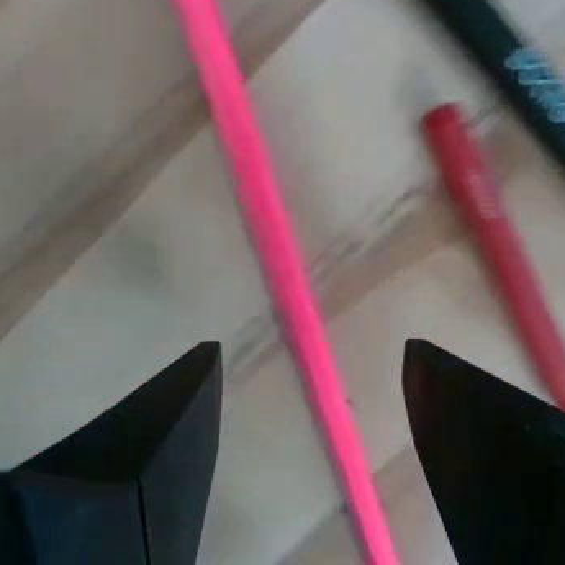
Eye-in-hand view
(1) How far forward until the jaws are level with the thin pink stick at (264, 213)? In mm, please. A rough figure will do. Reply in plain English.
Solution: About 19 mm.
(2) For alignment with the thin pink stick at (264, 213), what lateral step should the arm take? In mm, please. A rough figure will do. Reply in plain English.
Solution: It's 11 mm to the left.
